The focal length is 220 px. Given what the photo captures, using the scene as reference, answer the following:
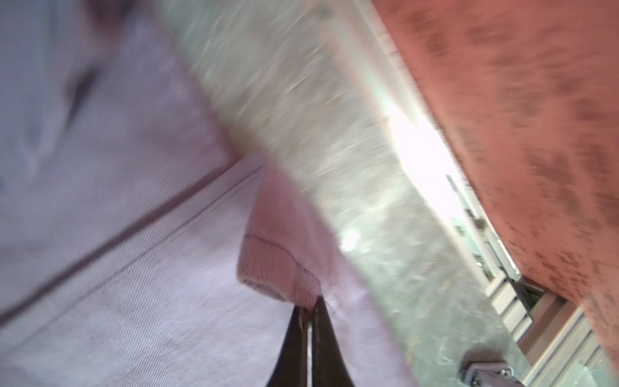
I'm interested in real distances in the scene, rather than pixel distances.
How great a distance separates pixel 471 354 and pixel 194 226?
0.27m

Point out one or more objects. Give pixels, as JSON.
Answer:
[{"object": "hem", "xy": [278, 268]}]

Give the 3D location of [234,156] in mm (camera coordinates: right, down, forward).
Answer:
(-45, -18, 136)

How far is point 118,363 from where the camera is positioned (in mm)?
128

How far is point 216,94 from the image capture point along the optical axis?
0.13 m

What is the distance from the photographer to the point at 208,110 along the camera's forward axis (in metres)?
0.13

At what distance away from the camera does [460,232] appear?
0.718ft

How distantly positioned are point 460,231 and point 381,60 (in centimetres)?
17.4

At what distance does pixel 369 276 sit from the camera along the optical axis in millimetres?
169

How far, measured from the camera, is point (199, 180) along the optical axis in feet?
0.43

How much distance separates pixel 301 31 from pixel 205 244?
0.14 metres

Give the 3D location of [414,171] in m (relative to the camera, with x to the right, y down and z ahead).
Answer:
(0.085, -0.012, 0.171)

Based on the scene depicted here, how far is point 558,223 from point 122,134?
338 millimetres

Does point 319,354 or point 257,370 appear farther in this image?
point 257,370

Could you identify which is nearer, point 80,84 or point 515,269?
point 80,84

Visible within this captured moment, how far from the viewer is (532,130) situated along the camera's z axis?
160mm

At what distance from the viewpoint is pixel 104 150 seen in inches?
4.61

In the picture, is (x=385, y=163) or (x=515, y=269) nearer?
(x=385, y=163)
